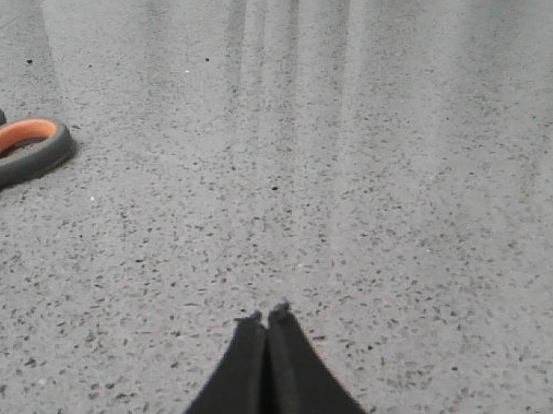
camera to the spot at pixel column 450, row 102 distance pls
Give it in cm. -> Roughly 32.2 centimeters
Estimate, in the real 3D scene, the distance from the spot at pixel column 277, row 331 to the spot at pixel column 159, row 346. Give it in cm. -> Roughly 8.1 centimeters
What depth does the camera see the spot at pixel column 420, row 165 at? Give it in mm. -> Roughly 262 millimeters
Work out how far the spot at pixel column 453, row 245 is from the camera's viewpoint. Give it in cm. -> Roughly 21.3 centimeters
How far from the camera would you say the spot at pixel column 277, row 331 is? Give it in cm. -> Roughly 10.4 centimeters
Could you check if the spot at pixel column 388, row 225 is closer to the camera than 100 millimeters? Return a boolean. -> False
